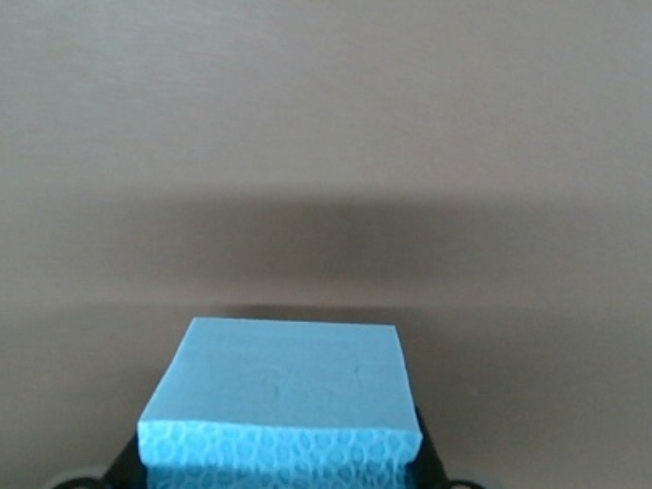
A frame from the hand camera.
Operator: Is the blue block at pixel (280,441) nearer to the point the photo was taken from than the surface at (113,293)?
Robot: yes
Operator: How far is the blue block at pixel (280,441) to the surface at (308,451)? I need it in cm.
Robot: 0.6
Operator: Is it more than 53 cm from the camera to the surface at (33,404)?
Robot: no
Operator: How far apart are the surface at (285,129) and the surface at (258,472) in real space, point to point? I need it in cm.
Robot: 11.9
Operator: distance from camera to the surface at (160,262)? I need it in cm.
Robot: 22.0
